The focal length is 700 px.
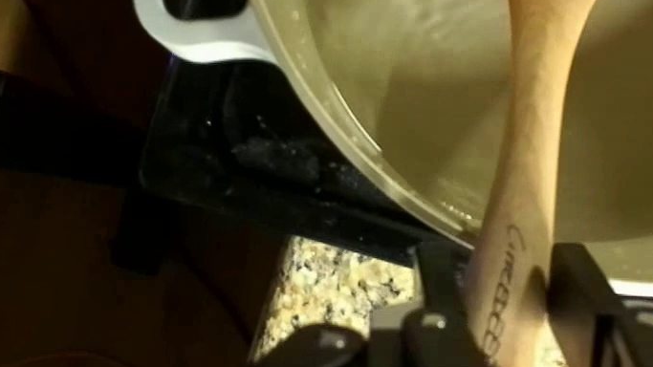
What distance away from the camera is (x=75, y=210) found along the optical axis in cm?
122.9

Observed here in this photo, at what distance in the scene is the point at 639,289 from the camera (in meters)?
0.19

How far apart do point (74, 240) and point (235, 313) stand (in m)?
0.30

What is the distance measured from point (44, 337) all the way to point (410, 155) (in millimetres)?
1122

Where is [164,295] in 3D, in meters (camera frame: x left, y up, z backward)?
(0.271, -0.191, -1.197)

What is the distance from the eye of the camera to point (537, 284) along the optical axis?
0.528 feet

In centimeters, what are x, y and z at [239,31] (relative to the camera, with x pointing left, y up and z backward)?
(2.4, 4.3, -20.5)

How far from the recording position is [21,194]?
4.082 feet

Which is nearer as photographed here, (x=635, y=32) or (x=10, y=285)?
(x=635, y=32)

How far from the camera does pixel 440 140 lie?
272 millimetres

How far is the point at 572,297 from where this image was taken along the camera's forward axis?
0.494ft

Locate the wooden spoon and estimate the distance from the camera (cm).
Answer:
[537, 93], 18.4 cm

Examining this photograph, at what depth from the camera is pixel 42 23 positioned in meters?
1.23

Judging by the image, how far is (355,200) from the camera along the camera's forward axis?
1.024 feet

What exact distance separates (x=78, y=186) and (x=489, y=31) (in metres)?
1.06

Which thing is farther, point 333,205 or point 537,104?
point 333,205

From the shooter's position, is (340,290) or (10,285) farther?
(10,285)

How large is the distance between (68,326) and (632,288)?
1173 millimetres
